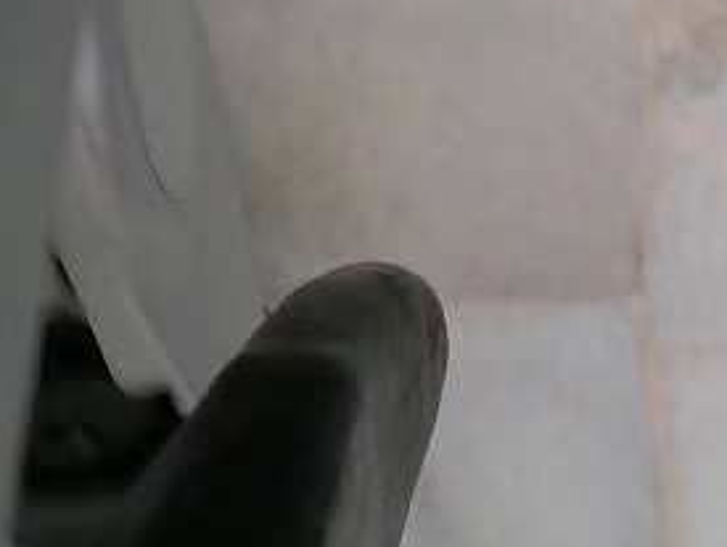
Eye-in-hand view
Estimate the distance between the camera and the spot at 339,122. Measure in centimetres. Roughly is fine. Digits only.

52

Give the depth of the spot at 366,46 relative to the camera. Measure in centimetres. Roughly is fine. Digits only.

52

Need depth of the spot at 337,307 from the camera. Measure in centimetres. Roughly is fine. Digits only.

9

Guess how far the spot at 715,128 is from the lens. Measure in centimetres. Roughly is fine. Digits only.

51

